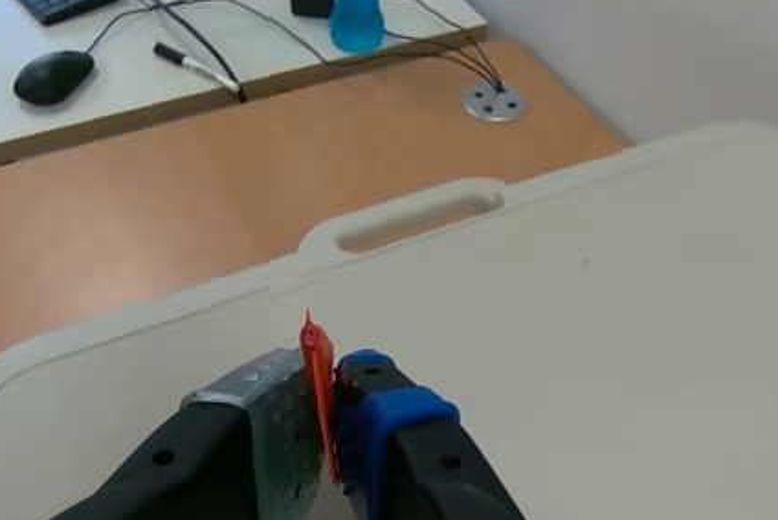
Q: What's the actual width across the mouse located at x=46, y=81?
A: Roughly 5.4cm.
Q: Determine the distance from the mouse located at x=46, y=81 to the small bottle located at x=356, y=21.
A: Roughly 36.0cm.
